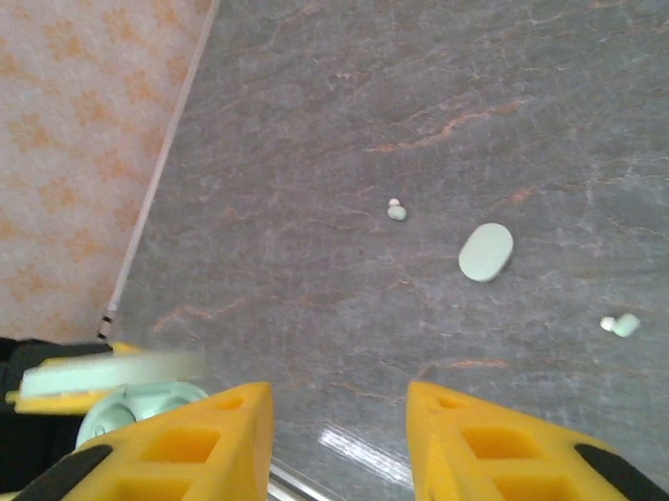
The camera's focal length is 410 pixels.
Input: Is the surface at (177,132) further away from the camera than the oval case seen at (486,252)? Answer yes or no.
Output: yes
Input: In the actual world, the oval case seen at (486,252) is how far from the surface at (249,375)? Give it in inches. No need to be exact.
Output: Estimated: 13 in.
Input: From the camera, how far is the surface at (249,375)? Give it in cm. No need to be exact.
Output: Estimated at 52 cm.
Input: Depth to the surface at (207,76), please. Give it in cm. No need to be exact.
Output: Looks like 67 cm.
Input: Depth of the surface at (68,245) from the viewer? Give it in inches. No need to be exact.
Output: About 26 in from the camera.
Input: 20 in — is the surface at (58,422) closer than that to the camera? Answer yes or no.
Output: yes
